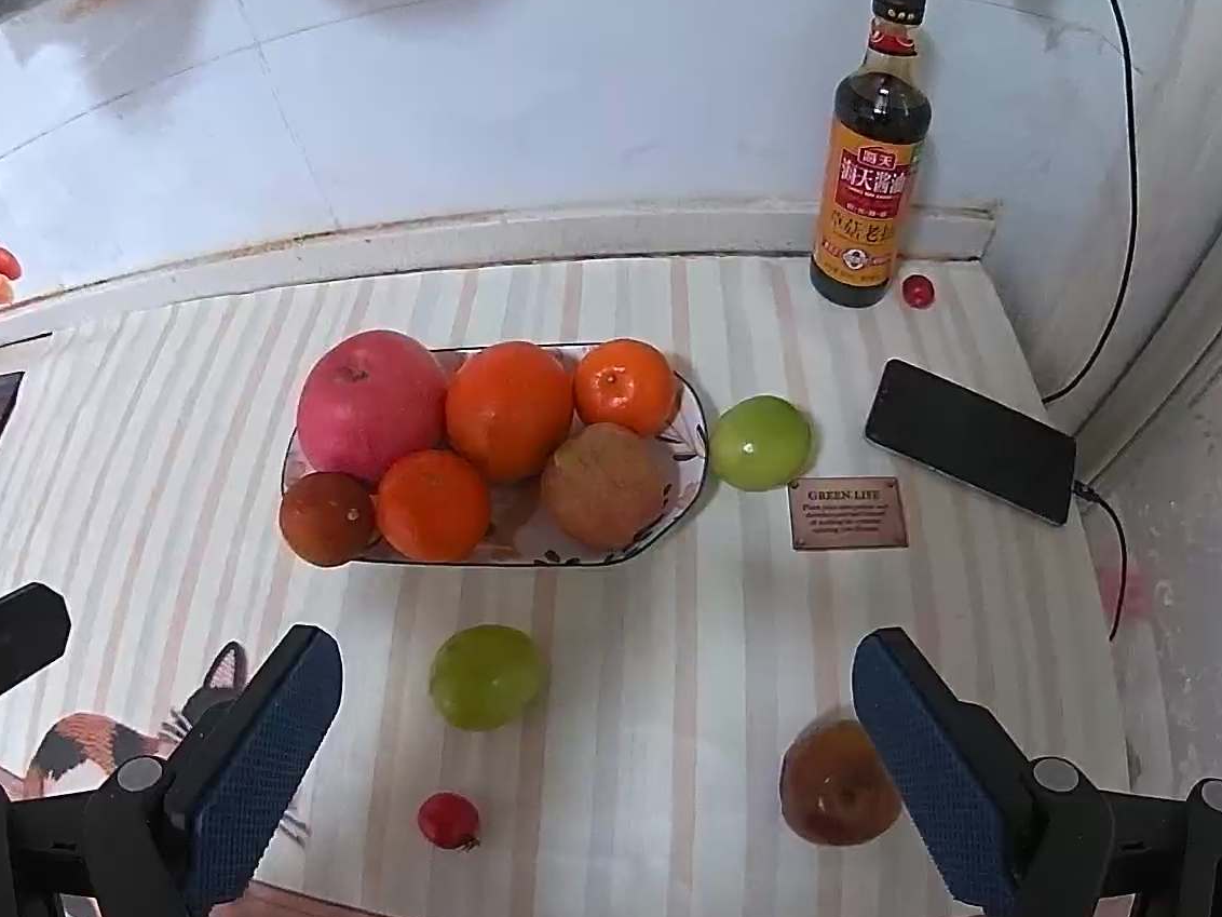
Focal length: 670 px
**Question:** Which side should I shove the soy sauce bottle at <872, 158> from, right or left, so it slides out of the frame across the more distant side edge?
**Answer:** right

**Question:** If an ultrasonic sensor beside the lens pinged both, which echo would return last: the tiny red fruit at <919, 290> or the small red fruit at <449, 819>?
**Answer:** the tiny red fruit

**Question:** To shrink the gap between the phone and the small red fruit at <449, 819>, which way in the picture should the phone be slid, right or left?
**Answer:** left

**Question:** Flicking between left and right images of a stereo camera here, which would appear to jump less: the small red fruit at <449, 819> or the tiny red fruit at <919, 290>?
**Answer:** the tiny red fruit

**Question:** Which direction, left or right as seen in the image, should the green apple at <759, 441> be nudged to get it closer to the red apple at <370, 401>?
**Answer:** left

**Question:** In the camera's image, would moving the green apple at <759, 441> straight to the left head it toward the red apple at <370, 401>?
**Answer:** yes

